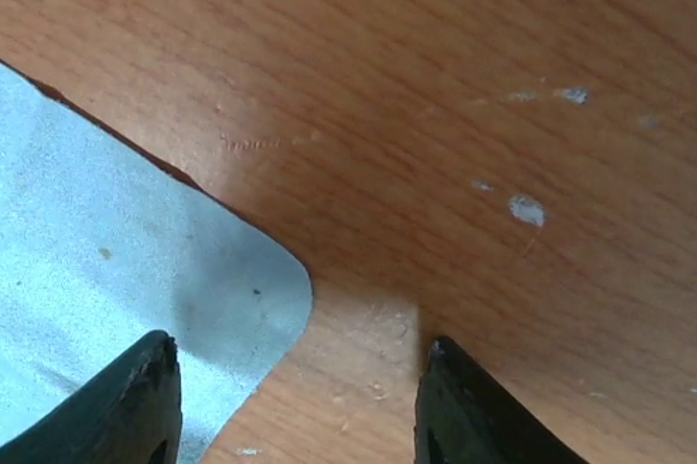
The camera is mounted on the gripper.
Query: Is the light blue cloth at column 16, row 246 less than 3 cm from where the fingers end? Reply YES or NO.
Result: NO
